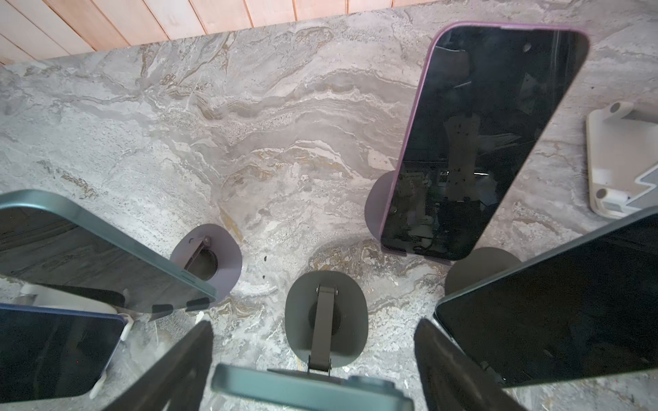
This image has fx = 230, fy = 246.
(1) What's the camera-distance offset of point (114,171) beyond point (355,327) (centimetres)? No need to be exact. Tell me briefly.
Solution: 8 cm farther.
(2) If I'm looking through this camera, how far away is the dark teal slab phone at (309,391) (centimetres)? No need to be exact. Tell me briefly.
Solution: 7 cm, roughly.
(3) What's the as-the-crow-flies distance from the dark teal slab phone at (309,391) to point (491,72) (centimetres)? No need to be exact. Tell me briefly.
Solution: About 16 cm, straight-line.
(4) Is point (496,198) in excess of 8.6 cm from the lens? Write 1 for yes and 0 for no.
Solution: 1
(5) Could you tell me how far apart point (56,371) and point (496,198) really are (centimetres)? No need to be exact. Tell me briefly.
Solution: I'd say 39 cm.
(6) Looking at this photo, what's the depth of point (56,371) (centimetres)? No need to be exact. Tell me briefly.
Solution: Maybe 21 cm.
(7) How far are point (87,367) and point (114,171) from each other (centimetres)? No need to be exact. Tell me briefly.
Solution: 21 cm
